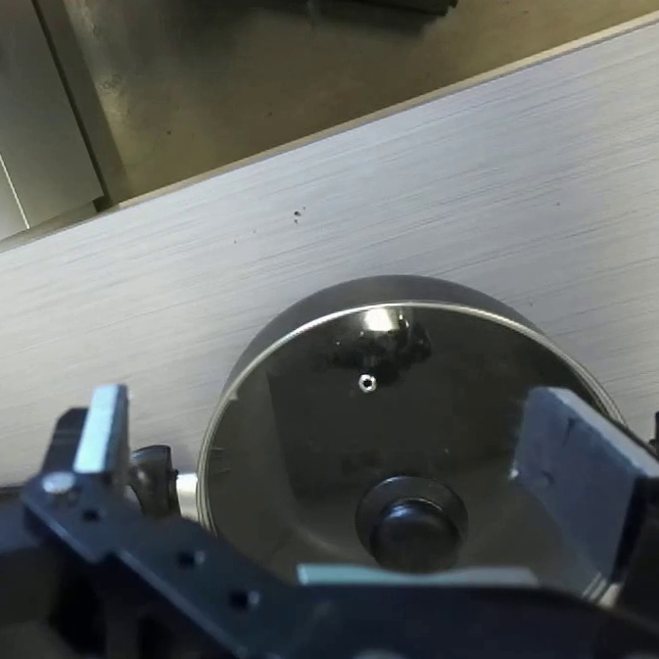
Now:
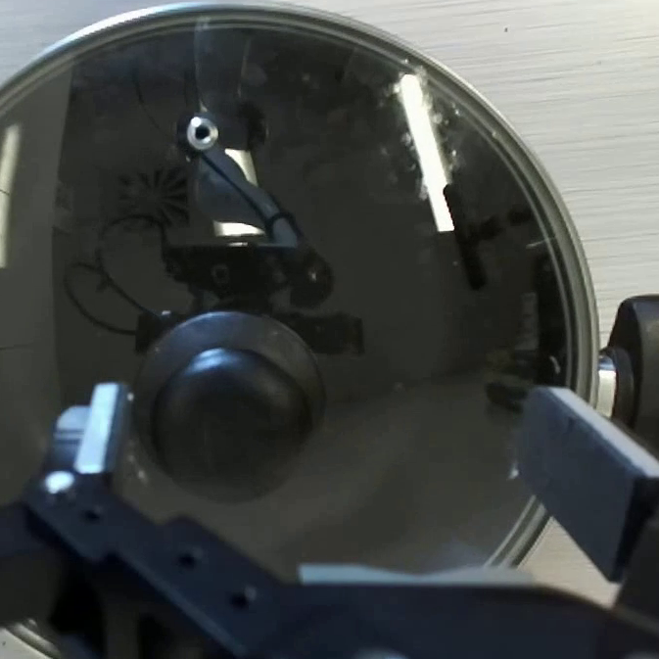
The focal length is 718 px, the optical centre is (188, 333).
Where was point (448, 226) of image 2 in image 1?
hidden
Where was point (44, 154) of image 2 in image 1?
[284, 391]
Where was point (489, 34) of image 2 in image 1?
[549, 209]
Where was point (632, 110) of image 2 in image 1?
out of view
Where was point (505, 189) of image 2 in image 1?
[561, 372]
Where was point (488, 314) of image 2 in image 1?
hidden
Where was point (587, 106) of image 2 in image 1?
[632, 241]
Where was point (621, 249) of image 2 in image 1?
out of view
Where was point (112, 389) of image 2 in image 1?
on the gripper
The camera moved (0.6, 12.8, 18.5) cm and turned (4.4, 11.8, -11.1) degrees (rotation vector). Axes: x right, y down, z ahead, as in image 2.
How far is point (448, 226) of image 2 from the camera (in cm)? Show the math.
Match in image 1: hidden, so can't triangulate
Depth: about 23.3 cm
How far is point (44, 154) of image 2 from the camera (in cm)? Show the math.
Match in image 1: (284, 391)
Lens distortion: small
Corrected for the turn = (284, 391) rotated by (-4.4, -11.8, 11.1) degrees = (118, 450)
Shift in y = 450 - 154 = 296 px
Pixels from centre = 450 - 333 = 117 px
Depth = (focal length * move down - pixels from centre * move ahead) / shift = (718 * 12.8 - 117 * 18.5) / 296 = (9190.4 - 2164.5) / 296 = 7025.9 / 296 = 23.7 cm
